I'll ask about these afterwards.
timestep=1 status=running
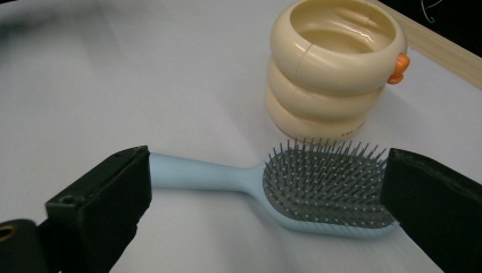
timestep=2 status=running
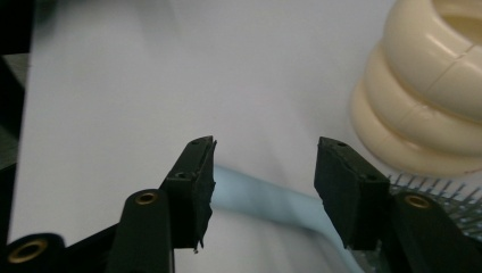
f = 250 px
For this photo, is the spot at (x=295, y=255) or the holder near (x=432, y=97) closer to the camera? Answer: Measured from the camera, the closer of the spot at (x=295, y=255) and the holder near (x=432, y=97) is the holder near (x=432, y=97).
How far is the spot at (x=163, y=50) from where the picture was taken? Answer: The distance between the lens and the spot at (x=163, y=50) is 269 millimeters.
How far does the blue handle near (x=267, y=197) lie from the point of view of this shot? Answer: Judging by eye, the blue handle near (x=267, y=197) is 161 millimeters from the camera.
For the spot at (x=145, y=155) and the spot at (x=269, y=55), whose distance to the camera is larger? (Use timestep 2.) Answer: Between the spot at (x=145, y=155) and the spot at (x=269, y=55), the greater distance from the camera belongs to the spot at (x=269, y=55).
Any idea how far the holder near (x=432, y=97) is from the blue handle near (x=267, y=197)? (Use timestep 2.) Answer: Measured point to point, the holder near (x=432, y=97) and the blue handle near (x=267, y=197) are 105 millimeters apart.
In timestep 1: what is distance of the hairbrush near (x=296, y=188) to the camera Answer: Seen from the camera, the hairbrush near (x=296, y=188) lies at a depth of 191 millimeters.
